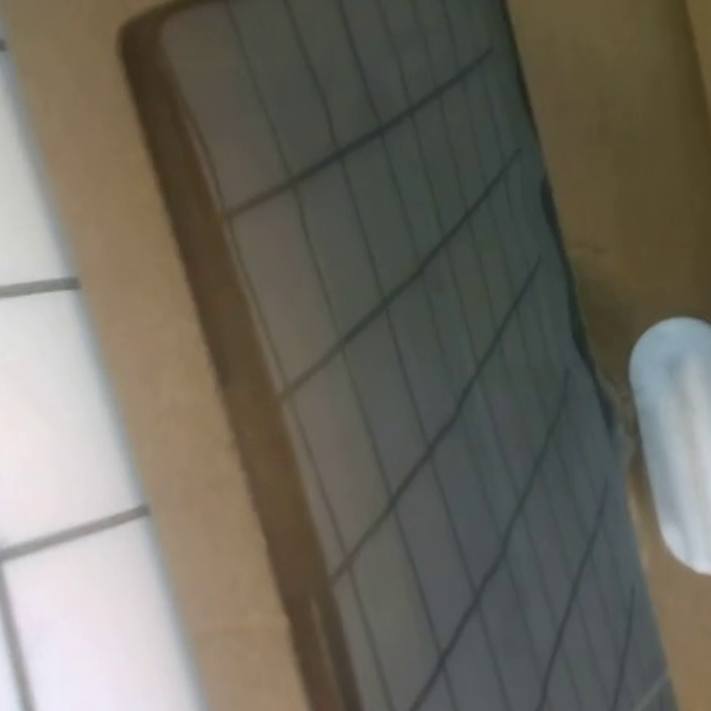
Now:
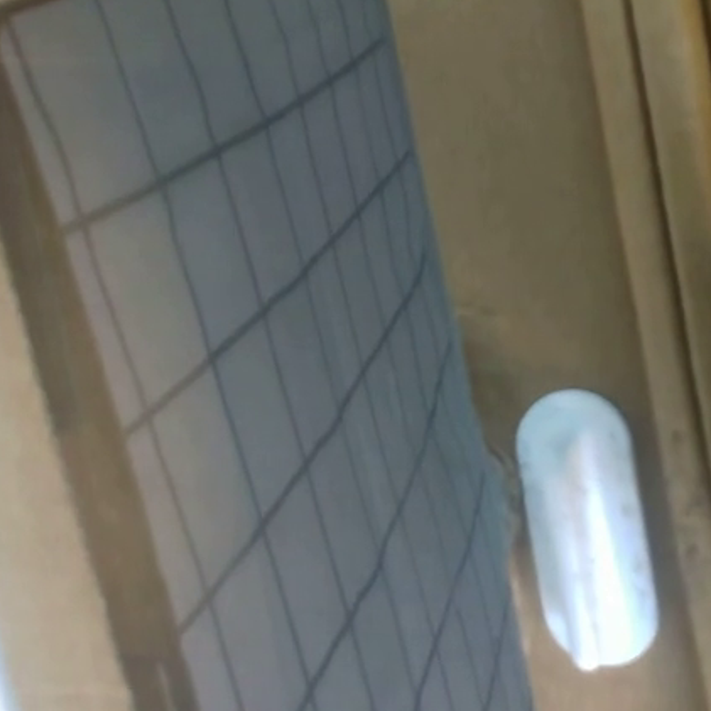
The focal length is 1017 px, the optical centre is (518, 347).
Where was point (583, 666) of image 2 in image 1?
[699, 573]
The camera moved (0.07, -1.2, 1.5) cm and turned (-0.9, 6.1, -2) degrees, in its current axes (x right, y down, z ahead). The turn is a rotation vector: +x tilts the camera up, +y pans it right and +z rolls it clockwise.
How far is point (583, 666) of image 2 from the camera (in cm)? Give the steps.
Match in image 1: (699, 573)
Lens distortion: small
Without the rotation = (699, 573) rotated by (0.9, -6.1, 2) degrees = (581, 558)
Shift in y = 558 - 666 = -108 px
Pixels from centre = 558 - 347 = 211 px
Depth = (focal length × move down - pixels from centre × move ahead) / shift = (1017 × (-1.2) - 211 × 1.5) / (-108) = (-1220.4 - 316.5) / (-108) = -1536.9 / (-108) = 14.2 cm
